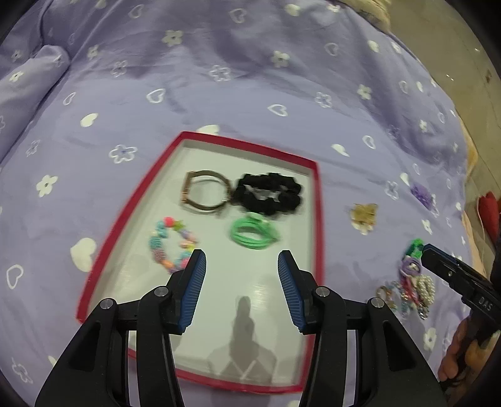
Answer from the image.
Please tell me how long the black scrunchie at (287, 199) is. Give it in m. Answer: about 0.083 meters
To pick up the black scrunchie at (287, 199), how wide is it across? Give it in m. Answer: about 0.051 meters
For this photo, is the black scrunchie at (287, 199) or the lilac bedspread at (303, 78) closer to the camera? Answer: the black scrunchie
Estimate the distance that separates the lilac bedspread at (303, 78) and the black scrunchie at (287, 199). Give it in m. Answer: about 0.329 meters
